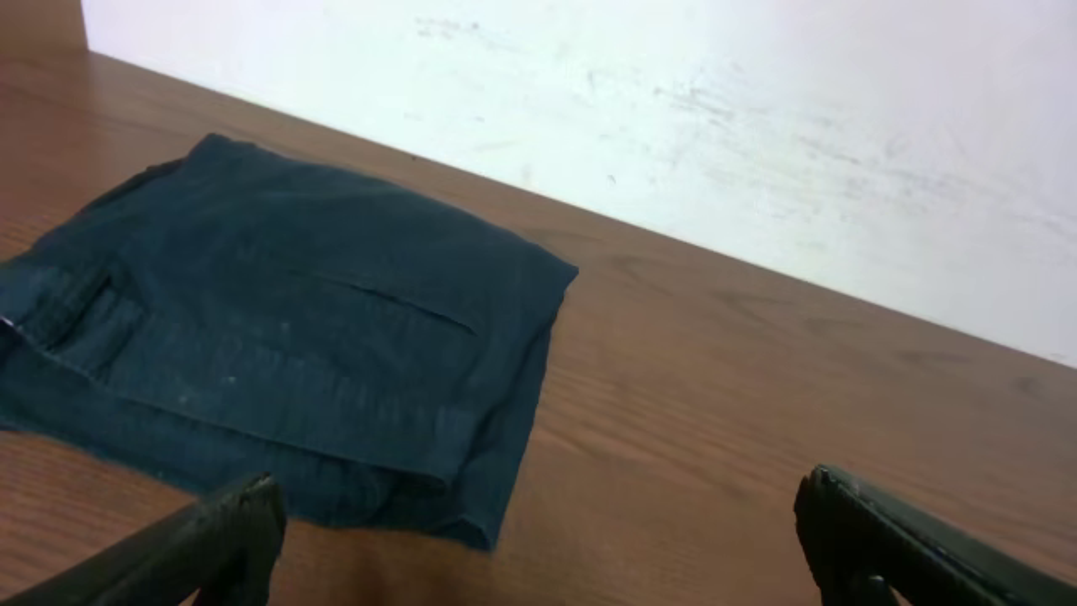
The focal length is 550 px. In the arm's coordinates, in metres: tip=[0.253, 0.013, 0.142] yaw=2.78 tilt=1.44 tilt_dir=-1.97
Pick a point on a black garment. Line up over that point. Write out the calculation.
Black garment: at (278, 320)
Where the gripper would land: below the picture
Error right in the picture ≈ -0.101 m
Error up in the picture ≈ 0.160 m
Picture right, in the arm's axes = (cos(yaw), sin(yaw)) = (cos(2.78), sin(2.78)) = (-0.935, 0.354)
Picture up, in the arm's axes = (-sin(yaw), cos(yaw)) = (-0.354, -0.935)
Move = error right × picture right + error up × picture up = -0.101 × (-0.935, 0.354) + 0.160 × (-0.354, -0.935) = (0.038, -0.185) m
Target = tip + move = (0.253, 0.013) + (0.038, -0.185) = (0.291, -0.172) m
Length of the move = √(0.038² + (-0.185)²) = 0.189 m
Lined up before moving (within 0.02 m)? 0.189 ≥ 0.02, so no
